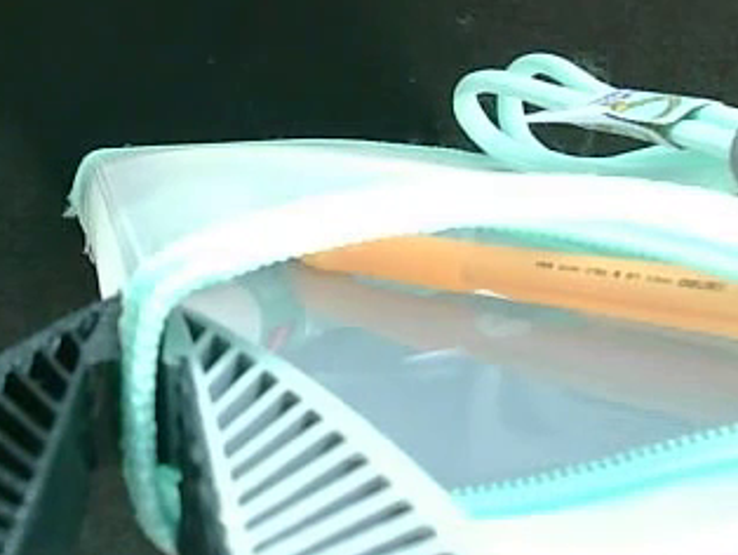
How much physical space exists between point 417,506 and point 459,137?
19.6 cm

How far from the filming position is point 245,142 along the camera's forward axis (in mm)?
270

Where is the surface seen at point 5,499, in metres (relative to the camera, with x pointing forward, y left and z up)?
(0.098, 0.034, -0.021)

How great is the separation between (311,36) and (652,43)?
91 millimetres

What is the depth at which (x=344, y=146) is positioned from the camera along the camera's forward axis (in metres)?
0.268

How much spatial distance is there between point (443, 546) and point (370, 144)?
188mm

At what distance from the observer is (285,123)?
274 mm

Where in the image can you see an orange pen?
(560, 283)

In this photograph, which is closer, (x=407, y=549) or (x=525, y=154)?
(x=407, y=549)

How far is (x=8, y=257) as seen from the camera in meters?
0.263

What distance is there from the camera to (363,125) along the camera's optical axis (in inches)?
10.93

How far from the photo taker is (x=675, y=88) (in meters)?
0.294

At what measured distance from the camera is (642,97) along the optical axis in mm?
287

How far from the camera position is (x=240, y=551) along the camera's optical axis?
9.3cm

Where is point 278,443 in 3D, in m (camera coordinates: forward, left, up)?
(0.105, 0.009, -0.016)

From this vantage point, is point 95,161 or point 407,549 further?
point 95,161
